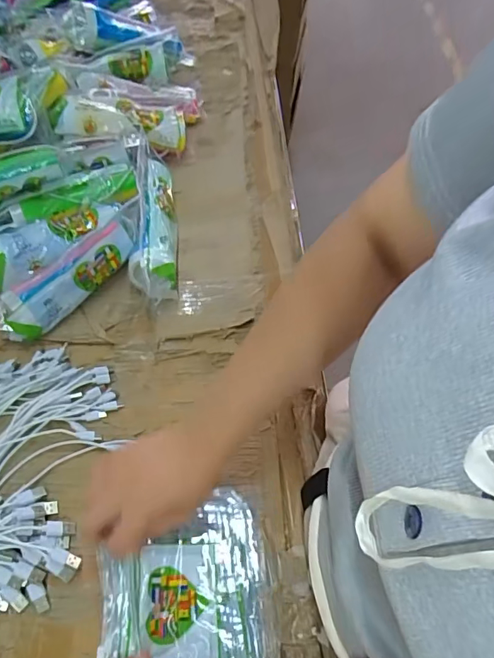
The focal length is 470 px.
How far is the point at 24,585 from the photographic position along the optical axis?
0.37 metres

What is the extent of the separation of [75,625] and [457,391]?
37.8 centimetres

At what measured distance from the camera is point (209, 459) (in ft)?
1.19

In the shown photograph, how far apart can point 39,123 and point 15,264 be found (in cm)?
18.3

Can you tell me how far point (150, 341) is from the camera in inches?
20.95

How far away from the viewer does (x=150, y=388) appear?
1.651 ft

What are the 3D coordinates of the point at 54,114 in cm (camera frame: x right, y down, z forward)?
(-24.4, -26.0, 62.2)

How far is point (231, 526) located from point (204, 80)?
27.01 inches

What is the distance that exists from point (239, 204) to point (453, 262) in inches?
19.85

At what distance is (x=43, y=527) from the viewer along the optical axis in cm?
39.2

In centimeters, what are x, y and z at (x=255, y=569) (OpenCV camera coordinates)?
(0.7, 22.0, 39.8)

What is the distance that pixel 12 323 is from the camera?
49.4 cm

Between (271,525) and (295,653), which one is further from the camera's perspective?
(271,525)

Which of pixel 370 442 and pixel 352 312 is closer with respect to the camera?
pixel 370 442

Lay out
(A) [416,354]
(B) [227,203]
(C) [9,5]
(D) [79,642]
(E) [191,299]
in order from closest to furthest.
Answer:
(A) [416,354], (D) [79,642], (E) [191,299], (B) [227,203], (C) [9,5]

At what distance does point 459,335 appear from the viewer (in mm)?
183

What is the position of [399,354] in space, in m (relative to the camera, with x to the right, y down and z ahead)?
(0.063, 0.013, 0.206)

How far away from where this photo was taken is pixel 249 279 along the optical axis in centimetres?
59.7

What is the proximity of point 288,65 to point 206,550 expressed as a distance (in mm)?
1473

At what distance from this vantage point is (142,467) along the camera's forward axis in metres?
0.35

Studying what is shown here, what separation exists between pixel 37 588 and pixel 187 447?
193mm

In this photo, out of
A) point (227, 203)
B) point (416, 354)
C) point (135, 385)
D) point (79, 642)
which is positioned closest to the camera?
point (416, 354)
